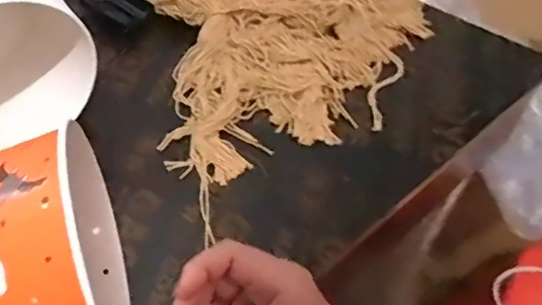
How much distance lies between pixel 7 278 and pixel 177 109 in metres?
0.318

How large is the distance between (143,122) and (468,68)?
1.140 ft

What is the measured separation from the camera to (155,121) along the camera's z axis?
549mm

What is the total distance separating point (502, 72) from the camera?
0.631m

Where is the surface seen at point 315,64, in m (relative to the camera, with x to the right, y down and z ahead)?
(0.041, -0.091, 0.587)

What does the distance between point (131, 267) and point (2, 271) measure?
0.167 metres

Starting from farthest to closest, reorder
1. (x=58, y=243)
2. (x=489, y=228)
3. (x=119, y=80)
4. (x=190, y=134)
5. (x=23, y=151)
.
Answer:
(x=489, y=228) → (x=119, y=80) → (x=190, y=134) → (x=23, y=151) → (x=58, y=243)

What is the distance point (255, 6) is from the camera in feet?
2.009

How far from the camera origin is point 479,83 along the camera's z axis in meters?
0.618

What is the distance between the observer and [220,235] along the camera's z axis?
46.0 cm

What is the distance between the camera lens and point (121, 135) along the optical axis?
0.530 m

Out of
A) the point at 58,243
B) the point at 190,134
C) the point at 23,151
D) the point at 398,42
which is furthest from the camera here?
the point at 398,42

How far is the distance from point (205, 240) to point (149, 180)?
82 mm

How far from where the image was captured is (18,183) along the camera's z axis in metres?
0.287

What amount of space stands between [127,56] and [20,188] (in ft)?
1.171

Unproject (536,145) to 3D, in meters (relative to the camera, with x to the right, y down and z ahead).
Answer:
(0.294, -0.008, 0.717)

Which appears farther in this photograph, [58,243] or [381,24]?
[381,24]

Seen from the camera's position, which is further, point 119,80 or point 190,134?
point 119,80

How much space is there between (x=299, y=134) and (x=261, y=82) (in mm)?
71

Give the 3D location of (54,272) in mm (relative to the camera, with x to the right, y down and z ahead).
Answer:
(-116, 66, 273)

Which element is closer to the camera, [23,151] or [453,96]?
[23,151]

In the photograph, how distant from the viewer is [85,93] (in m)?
0.491

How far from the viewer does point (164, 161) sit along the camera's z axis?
1.671 ft
